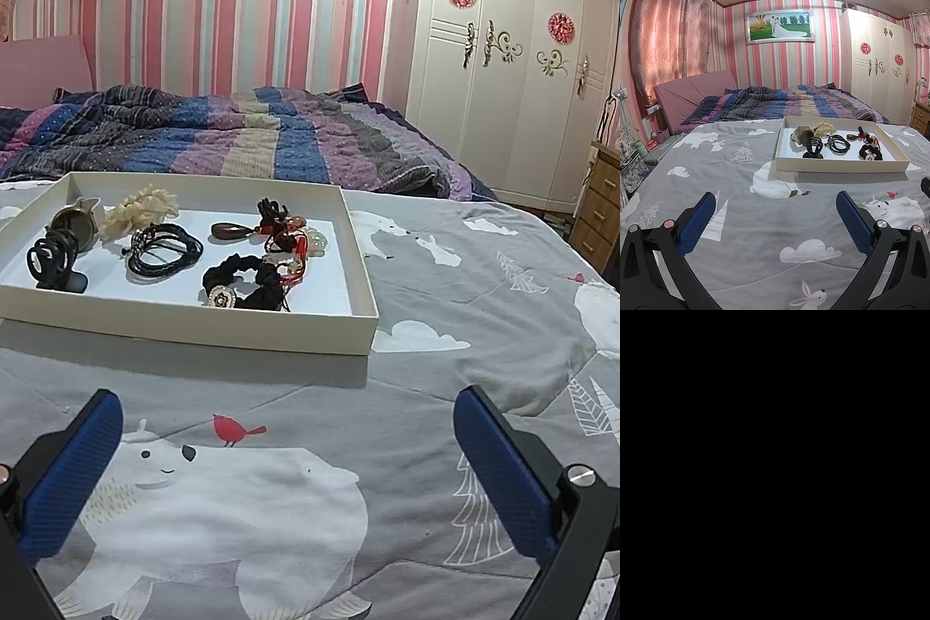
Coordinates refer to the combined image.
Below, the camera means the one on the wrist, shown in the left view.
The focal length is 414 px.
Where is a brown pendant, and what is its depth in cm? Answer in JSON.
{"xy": [229, 230], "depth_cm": 39.9}
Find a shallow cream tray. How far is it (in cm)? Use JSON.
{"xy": [164, 326], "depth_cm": 26.6}
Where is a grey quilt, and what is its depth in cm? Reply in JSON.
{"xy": [452, 299], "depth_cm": 34.4}
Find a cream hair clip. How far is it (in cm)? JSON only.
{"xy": [144, 205], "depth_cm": 40.8}
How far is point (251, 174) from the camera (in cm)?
118.8
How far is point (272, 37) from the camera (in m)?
2.596
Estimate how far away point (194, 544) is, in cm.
15.7
